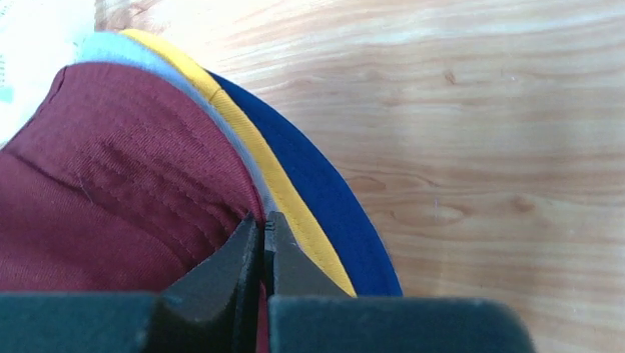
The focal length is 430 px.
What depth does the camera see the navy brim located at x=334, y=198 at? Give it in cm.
About 17.4 cm from the camera.
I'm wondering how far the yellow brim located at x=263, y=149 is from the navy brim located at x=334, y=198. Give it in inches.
About 1.6 in apart.
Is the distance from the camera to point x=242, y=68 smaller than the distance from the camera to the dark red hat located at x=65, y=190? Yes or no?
No.
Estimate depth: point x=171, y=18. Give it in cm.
43.0 cm, roughly.
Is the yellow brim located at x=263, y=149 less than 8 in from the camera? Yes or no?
Yes.
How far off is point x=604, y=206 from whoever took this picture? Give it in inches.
Roughly 8.5 in.
